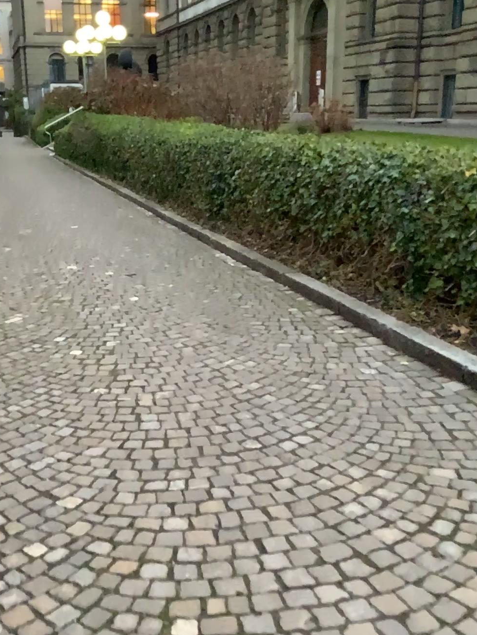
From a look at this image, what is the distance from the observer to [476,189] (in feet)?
16.3

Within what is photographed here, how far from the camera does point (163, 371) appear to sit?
4396mm

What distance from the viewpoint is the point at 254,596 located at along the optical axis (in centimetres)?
238

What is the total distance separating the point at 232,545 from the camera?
8.75 feet

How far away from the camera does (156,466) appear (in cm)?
328

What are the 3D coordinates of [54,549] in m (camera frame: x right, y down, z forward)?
(-0.64, 0.81, 2.64)

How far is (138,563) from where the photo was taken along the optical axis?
2.55 m

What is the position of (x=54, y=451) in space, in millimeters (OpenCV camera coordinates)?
(-829, 604, 3416)

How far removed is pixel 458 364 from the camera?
4.42m

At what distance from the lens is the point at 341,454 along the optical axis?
11.1 ft

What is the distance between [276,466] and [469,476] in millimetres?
790

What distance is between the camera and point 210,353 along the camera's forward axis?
4.69 metres

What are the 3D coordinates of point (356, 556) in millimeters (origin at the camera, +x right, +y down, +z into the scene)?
(398, 811, 2605)
